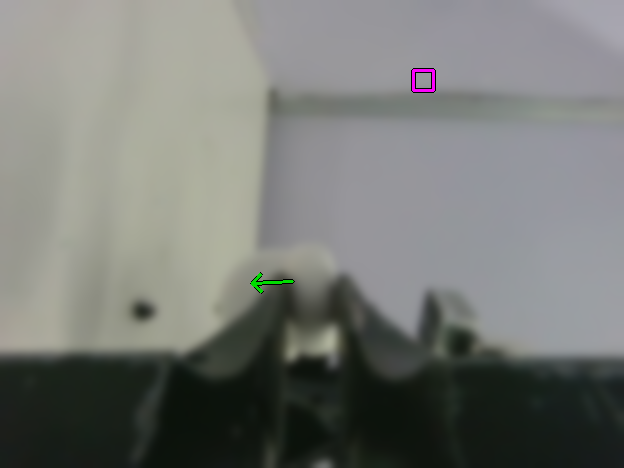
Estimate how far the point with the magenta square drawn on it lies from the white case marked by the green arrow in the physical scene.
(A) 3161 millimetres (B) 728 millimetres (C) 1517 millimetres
B
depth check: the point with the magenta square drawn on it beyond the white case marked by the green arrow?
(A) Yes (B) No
A
